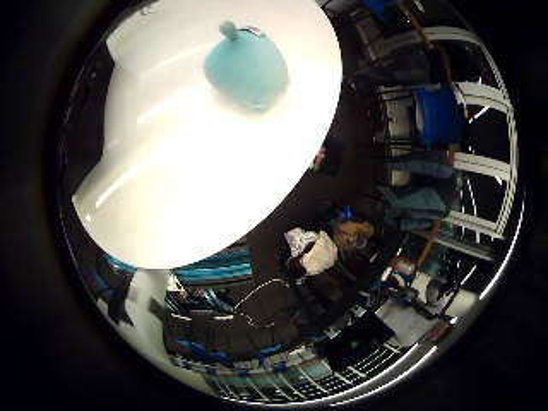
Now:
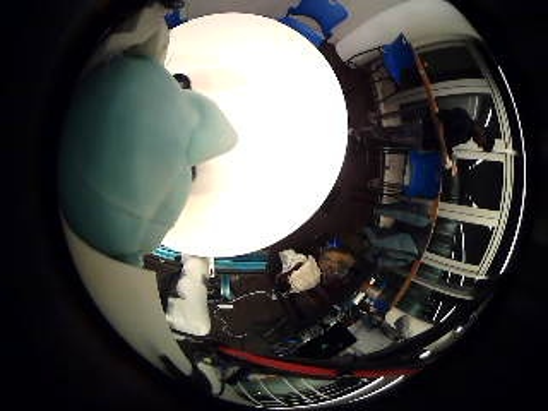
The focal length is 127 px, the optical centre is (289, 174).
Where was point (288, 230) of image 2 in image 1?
[261, 209]
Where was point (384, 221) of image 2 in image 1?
[397, 179]
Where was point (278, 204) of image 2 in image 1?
[223, 159]
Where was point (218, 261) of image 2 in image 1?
[177, 272]
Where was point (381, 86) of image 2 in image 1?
[365, 31]
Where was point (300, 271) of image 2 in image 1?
[313, 251]
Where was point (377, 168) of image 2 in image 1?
[379, 120]
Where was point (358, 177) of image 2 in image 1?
[361, 131]
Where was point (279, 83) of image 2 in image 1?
out of view
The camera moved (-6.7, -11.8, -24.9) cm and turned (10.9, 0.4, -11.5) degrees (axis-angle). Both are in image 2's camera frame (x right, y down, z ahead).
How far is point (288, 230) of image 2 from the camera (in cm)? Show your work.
Match in image 1: (261, 209)
Lens distortion: small
Without the rotation = (261, 209) rotated by (-10.9, -0.4, 11.5) degrees = (249, 230)
Disparity in x = 249 − 288 = -39 px
Pixels from centre = 249 − 289 = -40 px
Depth = (focal length × move right − pixels from centre × move ahead) / disparity = (127 × (-6.7) − (-40) × (-24.9)) / (-39) = (-850.9 − 996) / (-39) = -1846.9 / (-39) = 47.4 cm
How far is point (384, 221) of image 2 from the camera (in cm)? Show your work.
Match in image 1: (397, 179)
Lens distortion: too large to triangulate
Depth by eye ≈ 206.7 cm
